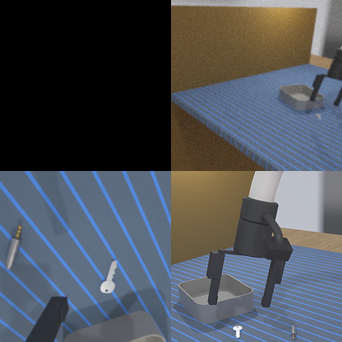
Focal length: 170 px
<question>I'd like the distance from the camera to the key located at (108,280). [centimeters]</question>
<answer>roughly 22.3 centimetres</answer>
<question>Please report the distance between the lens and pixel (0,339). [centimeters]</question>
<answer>roughly 25.0 centimetres</answer>
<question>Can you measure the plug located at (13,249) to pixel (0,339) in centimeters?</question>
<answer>roughly 13.7 centimetres</answer>
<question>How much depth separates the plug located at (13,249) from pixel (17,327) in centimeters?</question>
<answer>roughly 5.3 centimetres</answer>
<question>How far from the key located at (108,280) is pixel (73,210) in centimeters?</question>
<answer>roughly 9.7 centimetres</answer>
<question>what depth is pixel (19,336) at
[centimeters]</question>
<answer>roughly 25.1 centimetres</answer>
